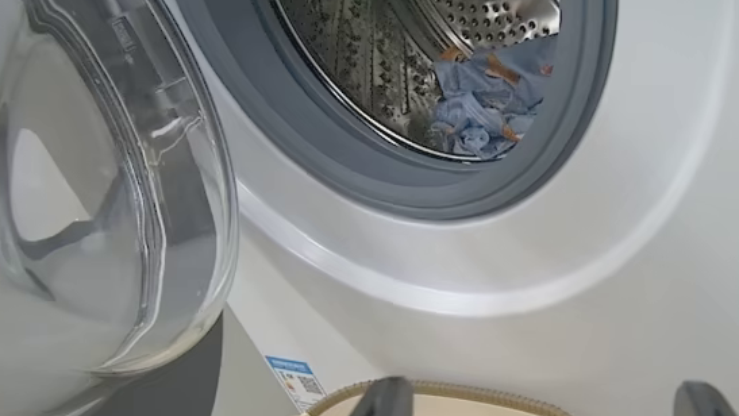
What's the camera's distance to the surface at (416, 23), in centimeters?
69.8 cm

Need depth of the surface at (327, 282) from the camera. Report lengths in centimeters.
58.3 cm

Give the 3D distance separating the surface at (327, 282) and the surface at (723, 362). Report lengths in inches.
13.0 in

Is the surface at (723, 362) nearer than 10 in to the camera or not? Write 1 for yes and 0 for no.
0

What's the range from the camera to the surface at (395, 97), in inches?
23.8 in

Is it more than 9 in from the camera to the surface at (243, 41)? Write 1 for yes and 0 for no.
1

